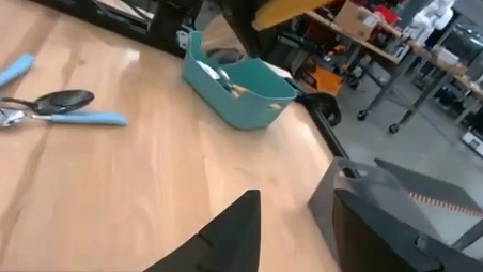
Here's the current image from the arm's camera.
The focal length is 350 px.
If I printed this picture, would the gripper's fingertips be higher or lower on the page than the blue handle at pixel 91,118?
Lower.
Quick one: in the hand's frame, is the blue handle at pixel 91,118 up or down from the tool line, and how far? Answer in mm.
Down by 63 mm.
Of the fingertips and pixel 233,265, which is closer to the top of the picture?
The fingertips.
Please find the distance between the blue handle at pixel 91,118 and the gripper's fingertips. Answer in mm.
About 377 mm.
